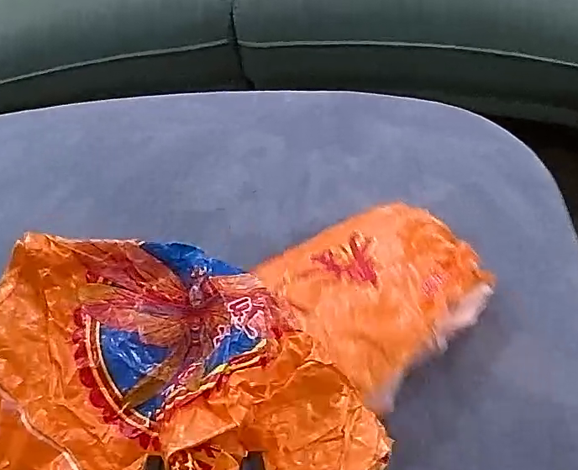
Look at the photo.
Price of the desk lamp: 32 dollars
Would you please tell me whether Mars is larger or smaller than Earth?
Mars is smaller than Earth, with roughly half its diameter.
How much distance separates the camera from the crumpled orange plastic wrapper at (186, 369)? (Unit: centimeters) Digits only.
13.3
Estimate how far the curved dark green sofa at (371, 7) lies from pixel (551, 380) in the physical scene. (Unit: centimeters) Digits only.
64.9
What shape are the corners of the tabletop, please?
The visible corner of the tabletop is rounded.
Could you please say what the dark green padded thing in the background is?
It looks like a sofa.
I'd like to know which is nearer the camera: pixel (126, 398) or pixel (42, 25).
pixel (126, 398)
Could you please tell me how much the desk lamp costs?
32 dollars
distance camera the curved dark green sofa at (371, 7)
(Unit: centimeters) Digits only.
71.3
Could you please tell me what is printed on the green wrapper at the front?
The wrapper at the front is actually orange, and it has a winged, dragonfly-like design over a blue area.
